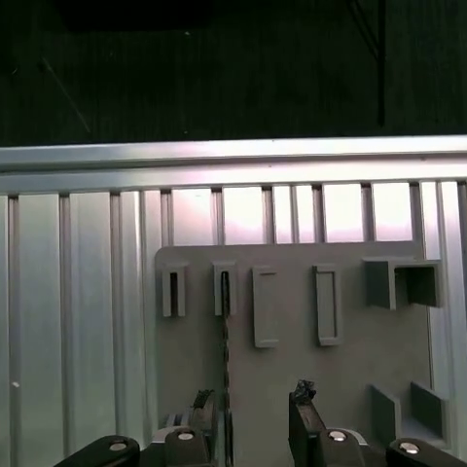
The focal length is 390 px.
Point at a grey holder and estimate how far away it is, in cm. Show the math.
Pixel: (412, 281)
Endpoints: (365, 284), (441, 284)
Size in pixels = 441 - 365 = 76 px
True size ~ 5.1 cm
Depth = focal length * true size / size in pixels = 390 * 5.1 / 76 = 26.2 cm
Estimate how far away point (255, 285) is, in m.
0.282
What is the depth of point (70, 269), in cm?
29.6
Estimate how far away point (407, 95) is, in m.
1.116
